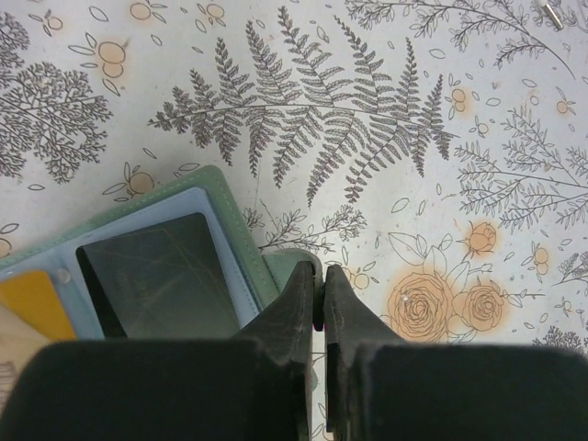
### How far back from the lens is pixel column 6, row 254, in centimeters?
16.9 centimeters

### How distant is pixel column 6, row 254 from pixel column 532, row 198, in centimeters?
27.1 centimeters

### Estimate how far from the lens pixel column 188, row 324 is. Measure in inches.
6.5 inches

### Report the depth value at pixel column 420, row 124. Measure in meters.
0.217 meters

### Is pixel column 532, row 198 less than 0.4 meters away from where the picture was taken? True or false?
true

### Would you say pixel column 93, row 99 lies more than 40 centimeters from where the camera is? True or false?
false

